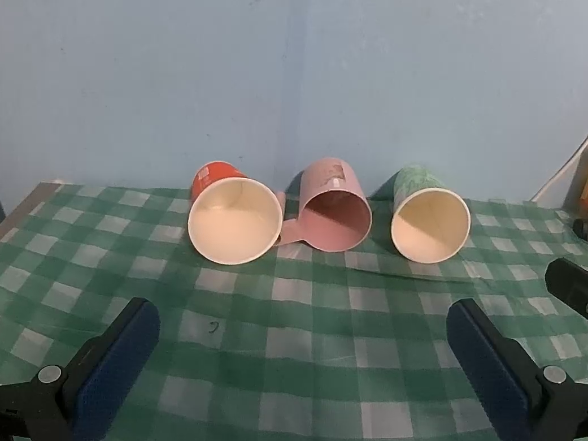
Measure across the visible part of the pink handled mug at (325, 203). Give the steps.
True size ≈ 7.6 cm
Edges: (298, 199), (371, 212)
Size in pixels = √((371 − 298)² + (212 − 199)²) = 74 px
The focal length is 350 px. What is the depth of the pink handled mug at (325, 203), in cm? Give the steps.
Distance = focal length × true size / size in pixels = 350 × 7.6 / 74 = 35.9 cm
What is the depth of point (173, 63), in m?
0.367
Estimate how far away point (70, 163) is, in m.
0.411
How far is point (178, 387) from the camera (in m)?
0.204
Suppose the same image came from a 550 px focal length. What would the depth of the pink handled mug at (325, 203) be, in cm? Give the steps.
Distance = focal length × true size / size in pixels = 550 × 7.6 / 74 = 56.5 cm
